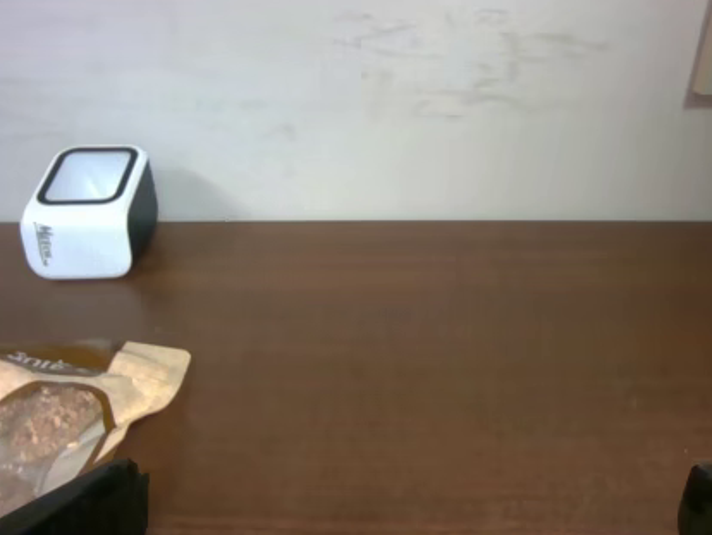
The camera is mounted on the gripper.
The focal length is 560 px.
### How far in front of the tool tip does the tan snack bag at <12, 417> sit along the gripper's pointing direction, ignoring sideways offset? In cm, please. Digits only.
16.9

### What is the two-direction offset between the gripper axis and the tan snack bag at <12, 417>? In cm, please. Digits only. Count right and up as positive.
-21.6, -11.8

